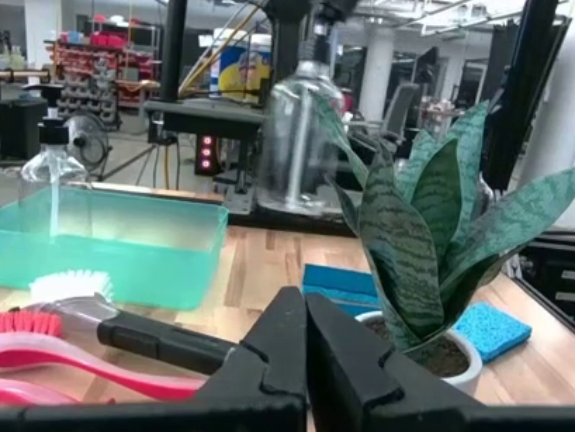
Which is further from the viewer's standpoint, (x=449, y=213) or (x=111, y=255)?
(x=111, y=255)

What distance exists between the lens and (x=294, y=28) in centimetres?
71.7

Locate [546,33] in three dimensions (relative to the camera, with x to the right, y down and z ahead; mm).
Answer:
(357, -252, 649)

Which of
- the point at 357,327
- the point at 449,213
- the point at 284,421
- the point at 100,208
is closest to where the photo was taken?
the point at 284,421

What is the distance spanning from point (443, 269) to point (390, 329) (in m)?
0.060

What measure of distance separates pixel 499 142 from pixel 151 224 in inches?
20.95

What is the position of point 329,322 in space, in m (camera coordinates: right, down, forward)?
(0.008, 0.020, 0.086)

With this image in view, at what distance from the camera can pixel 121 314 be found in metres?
0.390

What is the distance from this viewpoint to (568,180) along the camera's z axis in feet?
0.876

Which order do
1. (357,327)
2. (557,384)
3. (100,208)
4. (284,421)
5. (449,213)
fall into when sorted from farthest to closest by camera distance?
(100,208), (557,384), (449,213), (357,327), (284,421)

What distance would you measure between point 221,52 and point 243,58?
0.173 feet

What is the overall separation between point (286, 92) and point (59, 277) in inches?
16.70

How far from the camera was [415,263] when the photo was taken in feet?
0.964

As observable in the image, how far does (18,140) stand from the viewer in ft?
11.712

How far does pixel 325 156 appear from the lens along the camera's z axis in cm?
73.5

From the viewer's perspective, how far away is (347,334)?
8.0 cm

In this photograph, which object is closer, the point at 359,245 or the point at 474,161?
the point at 474,161

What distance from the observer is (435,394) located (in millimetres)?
61

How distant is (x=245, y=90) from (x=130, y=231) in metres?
0.565

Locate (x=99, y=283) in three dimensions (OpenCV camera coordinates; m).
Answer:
(-0.171, 0.061, 0.402)

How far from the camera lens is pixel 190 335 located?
1.223ft

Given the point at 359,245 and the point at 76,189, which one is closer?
the point at 76,189

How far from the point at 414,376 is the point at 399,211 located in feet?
0.731
